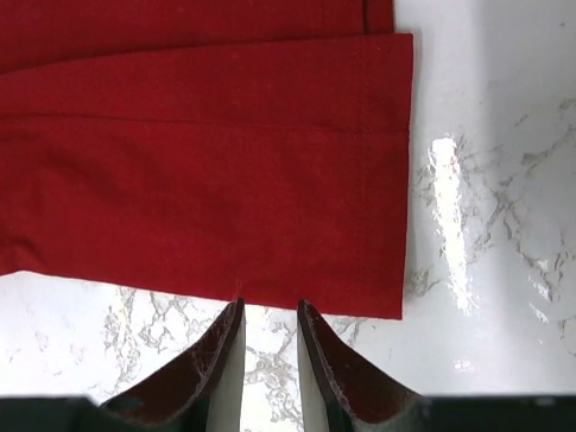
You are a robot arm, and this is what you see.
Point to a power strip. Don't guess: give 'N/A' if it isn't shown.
N/A
Does the photo show a red cloth? Write 1 for yes and 0 for no.
1
